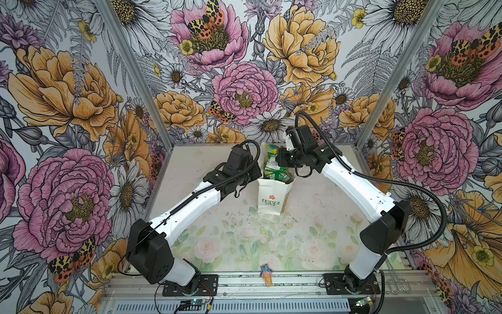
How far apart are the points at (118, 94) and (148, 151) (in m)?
0.320
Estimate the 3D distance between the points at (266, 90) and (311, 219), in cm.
66.7
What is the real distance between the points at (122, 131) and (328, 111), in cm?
100.7
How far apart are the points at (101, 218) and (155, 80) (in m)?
0.648
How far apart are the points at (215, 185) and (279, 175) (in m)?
0.392
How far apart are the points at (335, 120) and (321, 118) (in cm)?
8.6
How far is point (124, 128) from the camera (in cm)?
84.8
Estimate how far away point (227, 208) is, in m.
0.965
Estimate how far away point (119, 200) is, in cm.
82.2
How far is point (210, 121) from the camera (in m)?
1.147
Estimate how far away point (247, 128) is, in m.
1.185
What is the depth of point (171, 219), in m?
0.458
